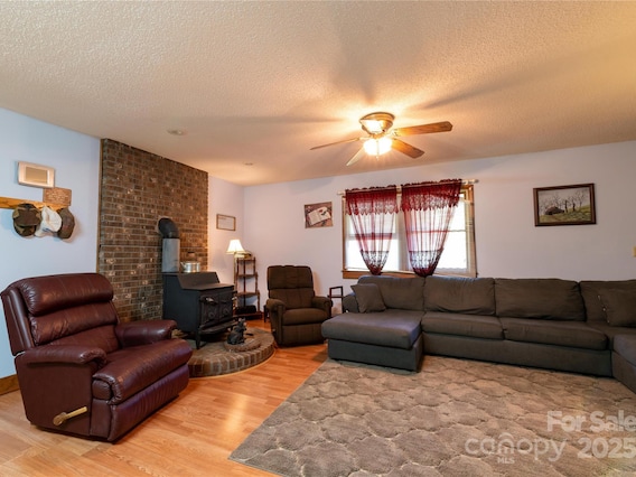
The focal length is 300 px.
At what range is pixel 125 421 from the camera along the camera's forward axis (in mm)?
1867

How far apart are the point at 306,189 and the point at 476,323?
10.5 ft

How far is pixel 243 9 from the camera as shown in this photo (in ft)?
4.99

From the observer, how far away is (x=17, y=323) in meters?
1.99

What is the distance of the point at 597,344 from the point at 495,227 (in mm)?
1719

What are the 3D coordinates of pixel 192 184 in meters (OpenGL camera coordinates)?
(-1.89, 0.81, -4.33)

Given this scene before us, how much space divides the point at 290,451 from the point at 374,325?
1.56 metres

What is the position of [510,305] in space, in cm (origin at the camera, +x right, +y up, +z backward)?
(219, -76, -351)

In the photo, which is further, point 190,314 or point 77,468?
point 190,314

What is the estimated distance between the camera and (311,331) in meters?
3.83

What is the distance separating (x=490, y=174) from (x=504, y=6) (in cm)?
294

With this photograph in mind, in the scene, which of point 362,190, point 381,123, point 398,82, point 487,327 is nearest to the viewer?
point 398,82

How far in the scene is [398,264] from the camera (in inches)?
181

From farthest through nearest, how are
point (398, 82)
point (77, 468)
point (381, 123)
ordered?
point (381, 123)
point (398, 82)
point (77, 468)

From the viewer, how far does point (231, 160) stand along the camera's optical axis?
158 inches

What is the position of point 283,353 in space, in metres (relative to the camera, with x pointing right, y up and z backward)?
(-0.43, -1.39, -3.58)

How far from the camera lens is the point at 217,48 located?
5.92 ft

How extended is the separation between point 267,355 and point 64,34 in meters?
3.16

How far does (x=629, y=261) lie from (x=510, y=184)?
5.02 ft

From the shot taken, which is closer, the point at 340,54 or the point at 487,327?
the point at 340,54

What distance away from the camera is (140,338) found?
2.49 metres

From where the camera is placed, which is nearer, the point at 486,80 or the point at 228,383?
the point at 486,80

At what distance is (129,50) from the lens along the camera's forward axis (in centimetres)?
179
